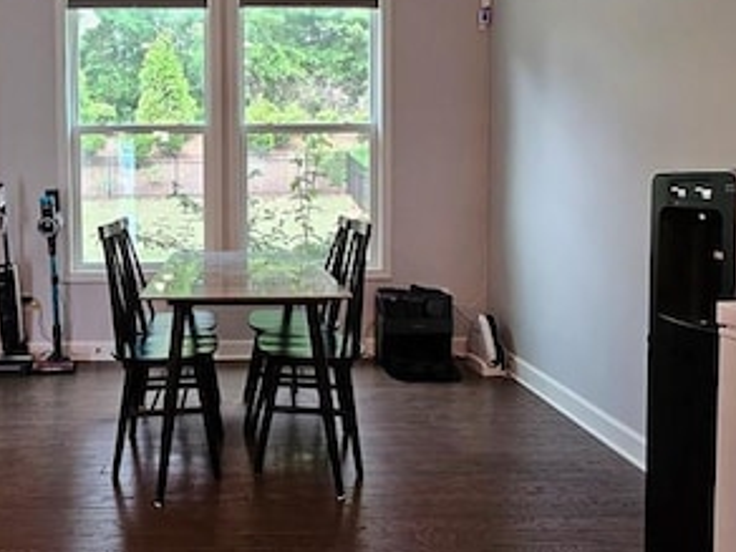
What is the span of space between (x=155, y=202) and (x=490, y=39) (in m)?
2.29

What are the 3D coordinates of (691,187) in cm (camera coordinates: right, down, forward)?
(79, -24, 203)

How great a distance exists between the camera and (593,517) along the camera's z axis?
8.92ft

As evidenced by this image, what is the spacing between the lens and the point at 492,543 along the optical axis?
2.49m

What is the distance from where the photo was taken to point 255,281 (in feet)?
9.40

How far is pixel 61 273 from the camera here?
14.3 ft

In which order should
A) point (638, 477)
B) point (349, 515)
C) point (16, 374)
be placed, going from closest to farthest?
point (349, 515)
point (638, 477)
point (16, 374)

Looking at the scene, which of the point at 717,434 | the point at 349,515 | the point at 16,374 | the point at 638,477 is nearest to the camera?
the point at 717,434

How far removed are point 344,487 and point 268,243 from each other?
2.15 meters

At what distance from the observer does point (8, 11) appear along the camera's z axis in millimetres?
4055

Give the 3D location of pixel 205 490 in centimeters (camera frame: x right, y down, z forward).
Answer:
(-61, 78, 272)

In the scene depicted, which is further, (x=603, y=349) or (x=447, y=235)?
(x=447, y=235)

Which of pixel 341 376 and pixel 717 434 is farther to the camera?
pixel 341 376

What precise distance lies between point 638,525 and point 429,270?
231 centimetres

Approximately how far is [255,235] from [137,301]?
1.74m

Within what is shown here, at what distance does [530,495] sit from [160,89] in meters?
3.04

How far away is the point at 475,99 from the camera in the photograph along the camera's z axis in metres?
4.66

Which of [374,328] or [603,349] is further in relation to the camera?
[374,328]

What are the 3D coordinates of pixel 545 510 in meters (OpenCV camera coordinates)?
(0.57, 0.78, 2.75)

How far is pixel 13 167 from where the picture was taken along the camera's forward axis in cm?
421

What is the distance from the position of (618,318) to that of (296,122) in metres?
2.24

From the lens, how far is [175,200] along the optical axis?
4463 millimetres

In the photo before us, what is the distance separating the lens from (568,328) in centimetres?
375
